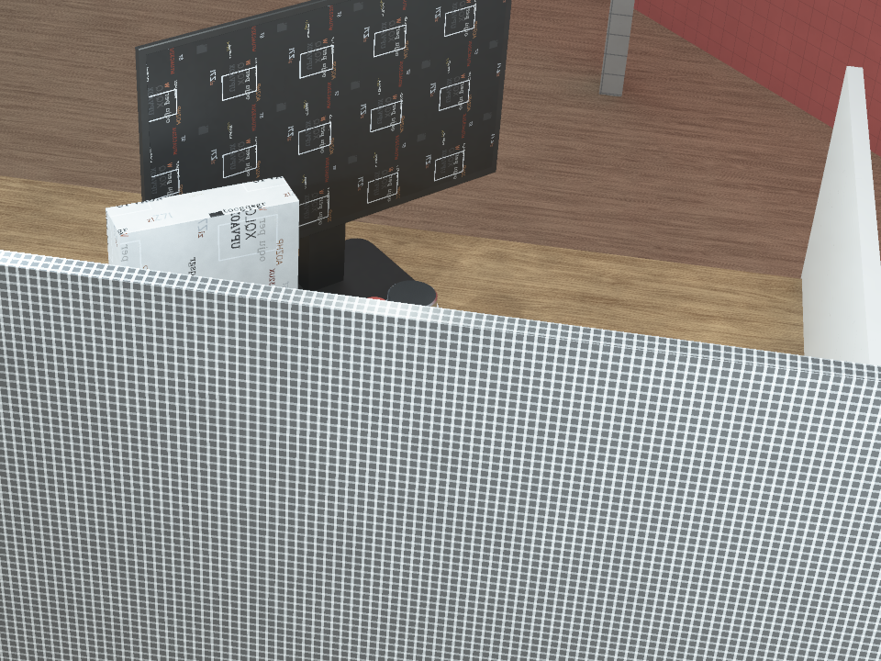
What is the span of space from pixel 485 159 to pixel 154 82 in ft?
1.799

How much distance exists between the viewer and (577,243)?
4.220 m

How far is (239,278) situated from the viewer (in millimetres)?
2120

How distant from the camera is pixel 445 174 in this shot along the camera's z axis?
2426 mm

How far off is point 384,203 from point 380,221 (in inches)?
73.30

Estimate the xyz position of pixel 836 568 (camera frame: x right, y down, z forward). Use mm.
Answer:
(333, 200, 1555)

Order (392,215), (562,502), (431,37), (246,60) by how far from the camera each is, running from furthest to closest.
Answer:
(392,215) > (431,37) > (246,60) > (562,502)

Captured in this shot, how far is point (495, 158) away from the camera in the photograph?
2.467m

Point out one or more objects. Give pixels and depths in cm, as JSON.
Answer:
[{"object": "monitor", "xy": [328, 116], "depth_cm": 224.7}]

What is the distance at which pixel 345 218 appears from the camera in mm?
2358

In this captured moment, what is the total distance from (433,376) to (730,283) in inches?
42.70

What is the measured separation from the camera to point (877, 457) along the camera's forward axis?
4.855 ft

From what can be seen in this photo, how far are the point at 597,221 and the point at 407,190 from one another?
1945mm

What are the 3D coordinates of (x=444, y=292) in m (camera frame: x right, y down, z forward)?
(0.005, -0.050, 2.442)

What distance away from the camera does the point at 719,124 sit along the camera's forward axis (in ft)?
15.396

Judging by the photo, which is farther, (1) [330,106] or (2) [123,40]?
(2) [123,40]

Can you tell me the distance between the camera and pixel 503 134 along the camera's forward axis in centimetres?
458.8

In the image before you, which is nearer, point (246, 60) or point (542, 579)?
point (542, 579)
